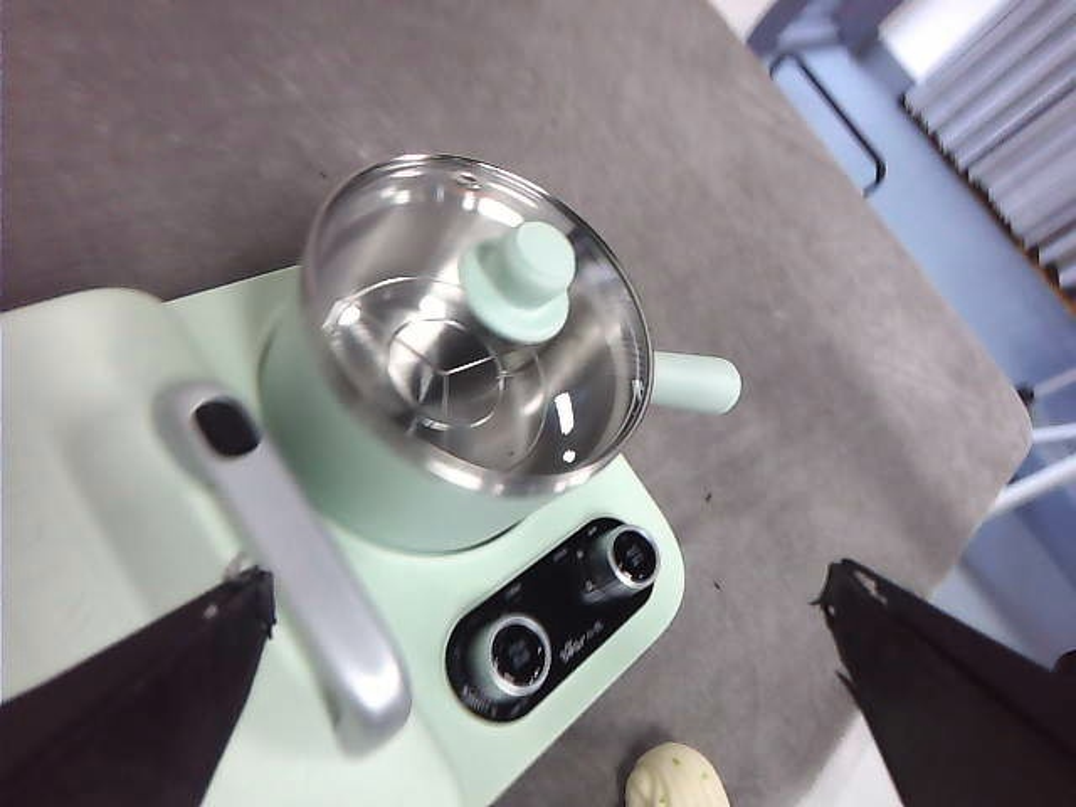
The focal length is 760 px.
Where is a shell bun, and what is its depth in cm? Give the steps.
Position in the image: (678, 777)
Edge pixels: (629, 774), (717, 774)
Span in the image = 717 - 629 = 88 px
True span ≈ 4.8 cm
Distance from the camera = focal length * true span / span in the image = 760 * 4.8 / 88 = 41.5 cm
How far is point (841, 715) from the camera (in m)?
0.507
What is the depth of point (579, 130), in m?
0.650
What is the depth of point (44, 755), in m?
0.075
